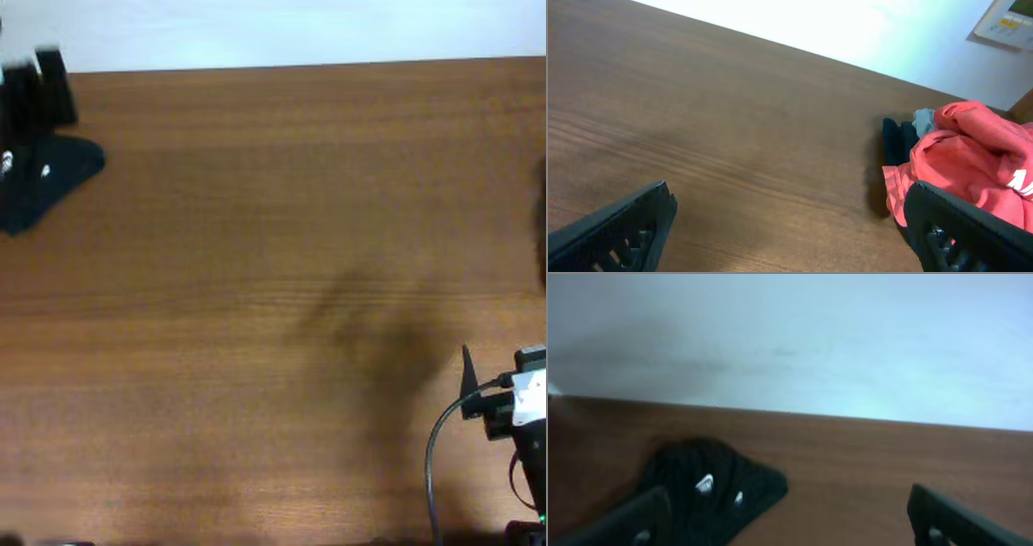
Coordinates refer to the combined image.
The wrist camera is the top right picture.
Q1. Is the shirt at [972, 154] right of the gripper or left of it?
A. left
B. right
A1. B

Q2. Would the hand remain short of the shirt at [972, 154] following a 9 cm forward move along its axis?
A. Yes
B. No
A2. A

